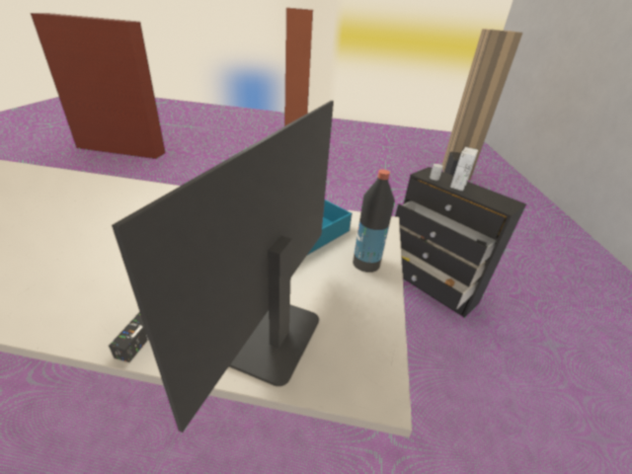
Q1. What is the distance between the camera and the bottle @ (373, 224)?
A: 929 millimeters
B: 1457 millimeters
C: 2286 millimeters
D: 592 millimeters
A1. A

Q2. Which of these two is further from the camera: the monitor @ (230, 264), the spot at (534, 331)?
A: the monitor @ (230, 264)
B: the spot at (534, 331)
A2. B

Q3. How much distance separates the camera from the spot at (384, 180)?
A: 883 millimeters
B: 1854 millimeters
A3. A

